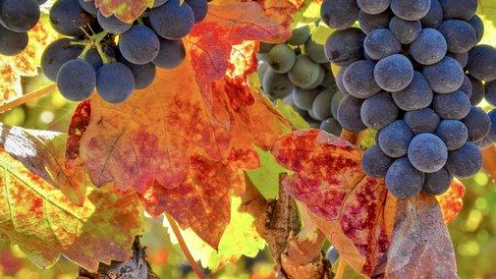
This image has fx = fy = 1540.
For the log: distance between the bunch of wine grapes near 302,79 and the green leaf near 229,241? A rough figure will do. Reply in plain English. The bunch of wine grapes near 302,79 and the green leaf near 229,241 sit about 8 cm from each other.
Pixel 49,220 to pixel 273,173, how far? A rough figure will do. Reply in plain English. The straight-line distance between pixel 49,220 and pixel 273,173 is 10 cm.
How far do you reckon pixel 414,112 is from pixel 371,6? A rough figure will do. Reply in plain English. Pixel 414,112 and pixel 371,6 are 4 cm apart.
